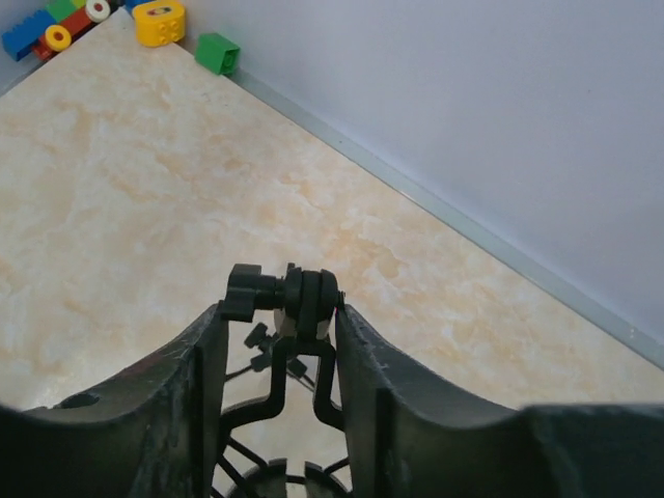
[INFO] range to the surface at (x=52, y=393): 15 inches
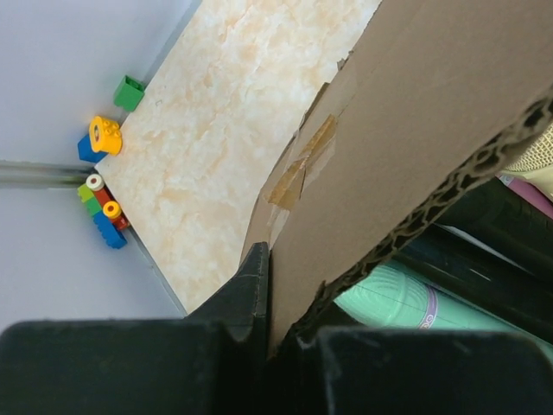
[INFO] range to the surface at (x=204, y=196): 21 inches
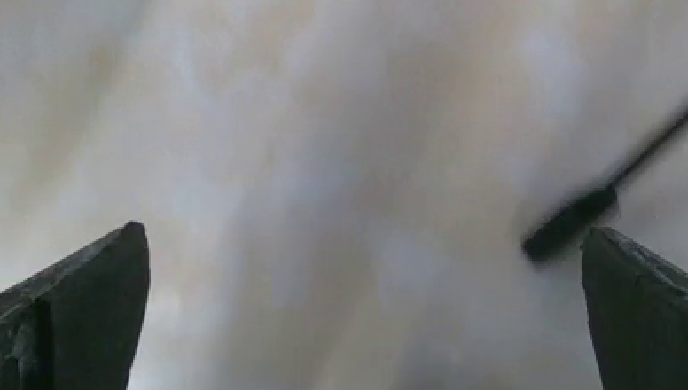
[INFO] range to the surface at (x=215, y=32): 8 inches
